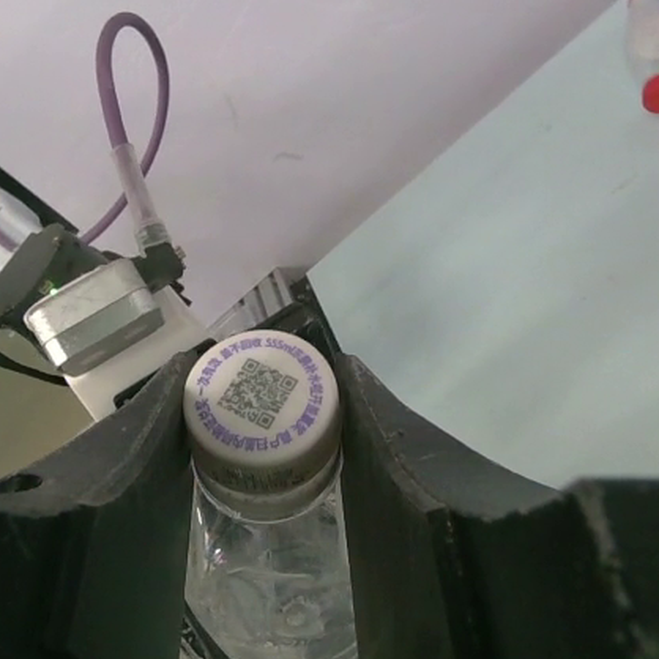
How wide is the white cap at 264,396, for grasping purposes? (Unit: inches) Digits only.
1.1
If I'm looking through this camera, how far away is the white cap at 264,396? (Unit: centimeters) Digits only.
11.8
